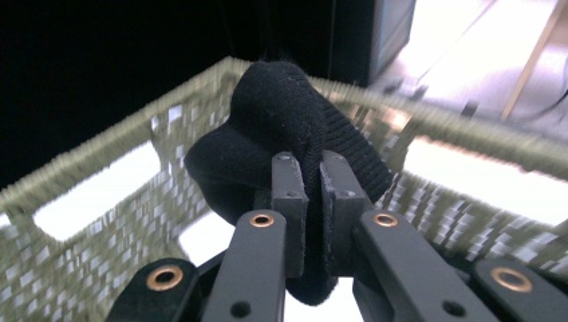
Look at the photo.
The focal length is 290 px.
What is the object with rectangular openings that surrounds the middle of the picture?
A woven-look basket

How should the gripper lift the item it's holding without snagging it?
Keep a firm pinch and lift straight up, clear of the sides

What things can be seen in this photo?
Gripper fingers, a dark sock-like cloth item, a pale basket

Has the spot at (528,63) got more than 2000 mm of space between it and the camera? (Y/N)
N

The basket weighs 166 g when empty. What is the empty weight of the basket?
166 g

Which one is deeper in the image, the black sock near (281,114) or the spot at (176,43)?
the spot at (176,43)

